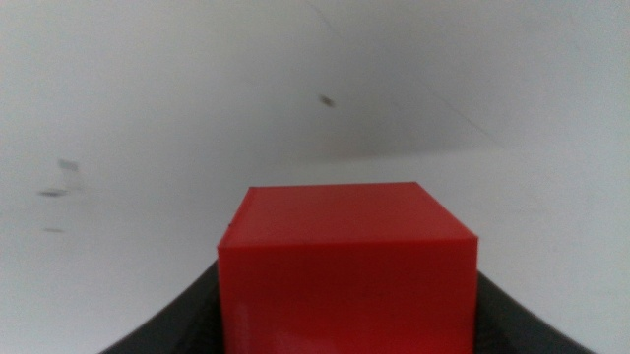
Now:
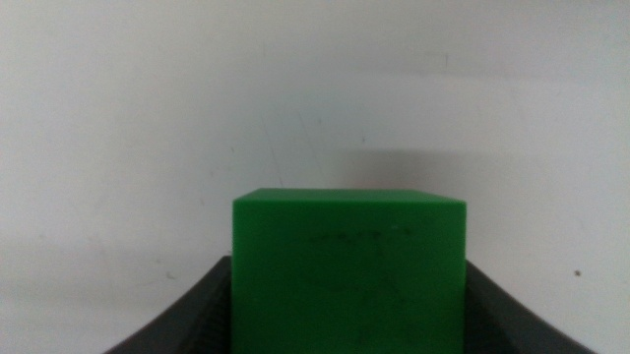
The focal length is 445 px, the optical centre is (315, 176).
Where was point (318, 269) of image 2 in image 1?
moved
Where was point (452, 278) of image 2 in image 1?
on the gripper
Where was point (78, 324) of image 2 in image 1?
out of view
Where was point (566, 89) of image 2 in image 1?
out of view
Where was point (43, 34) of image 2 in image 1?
out of view
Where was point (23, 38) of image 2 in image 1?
out of view
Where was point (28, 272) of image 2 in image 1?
out of view
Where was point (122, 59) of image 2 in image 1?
out of view
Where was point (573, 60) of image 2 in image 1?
out of view
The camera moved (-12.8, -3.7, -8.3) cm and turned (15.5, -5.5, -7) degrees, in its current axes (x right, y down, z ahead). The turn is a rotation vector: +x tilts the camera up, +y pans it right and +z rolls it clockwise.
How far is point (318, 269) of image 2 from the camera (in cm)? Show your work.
Match in image 1: it moved, so can't triangulate
Estimated depth ≈ 9.8 cm
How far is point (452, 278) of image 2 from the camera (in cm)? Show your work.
Match in image 1: it moves with the camera, so can't triangulate
Estimated depth ≈ 10.3 cm
